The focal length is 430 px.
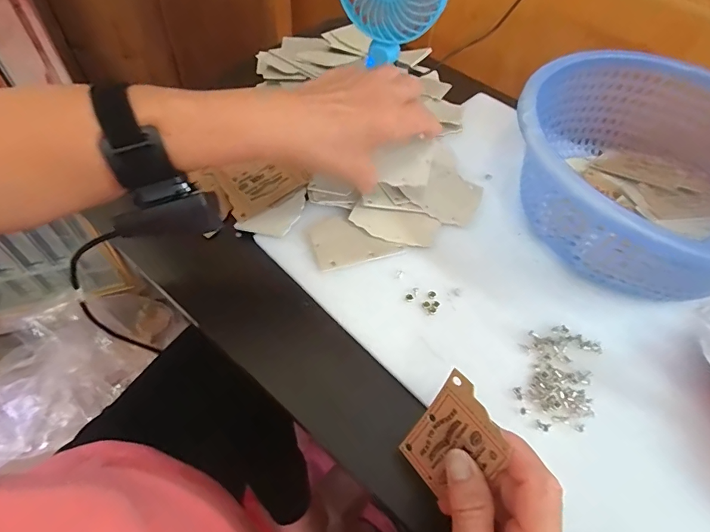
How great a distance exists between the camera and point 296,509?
2.419ft

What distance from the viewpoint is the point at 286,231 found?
1.336 feet

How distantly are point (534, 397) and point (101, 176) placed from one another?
34.6 centimetres

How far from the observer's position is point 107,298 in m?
0.99

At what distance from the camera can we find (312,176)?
0.44m

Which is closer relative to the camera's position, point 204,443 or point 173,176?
point 173,176

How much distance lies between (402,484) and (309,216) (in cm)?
25.3

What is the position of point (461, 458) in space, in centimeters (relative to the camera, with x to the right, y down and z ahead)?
(6.3, 11.4, 25.6)

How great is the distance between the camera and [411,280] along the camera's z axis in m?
0.39

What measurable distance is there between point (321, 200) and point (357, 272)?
9.1 cm

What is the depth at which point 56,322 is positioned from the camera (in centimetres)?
88.1

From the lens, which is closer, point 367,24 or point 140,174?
point 140,174

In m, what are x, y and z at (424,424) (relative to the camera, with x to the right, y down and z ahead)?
(0.047, 0.106, 0.288)

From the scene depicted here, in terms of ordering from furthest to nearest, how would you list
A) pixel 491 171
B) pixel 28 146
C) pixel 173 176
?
pixel 491 171
pixel 173 176
pixel 28 146

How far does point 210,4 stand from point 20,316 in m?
0.69

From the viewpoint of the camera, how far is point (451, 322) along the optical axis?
1.203 feet

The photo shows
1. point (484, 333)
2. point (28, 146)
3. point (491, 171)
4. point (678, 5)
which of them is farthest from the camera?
point (678, 5)

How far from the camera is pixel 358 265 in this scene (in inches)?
15.45

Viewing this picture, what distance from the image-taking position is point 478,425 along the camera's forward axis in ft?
0.85

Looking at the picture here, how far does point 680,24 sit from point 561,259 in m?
0.58

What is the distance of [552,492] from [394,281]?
0.666ft

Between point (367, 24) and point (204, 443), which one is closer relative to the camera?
point (367, 24)

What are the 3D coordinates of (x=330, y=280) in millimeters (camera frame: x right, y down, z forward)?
(-21, 13, 382)
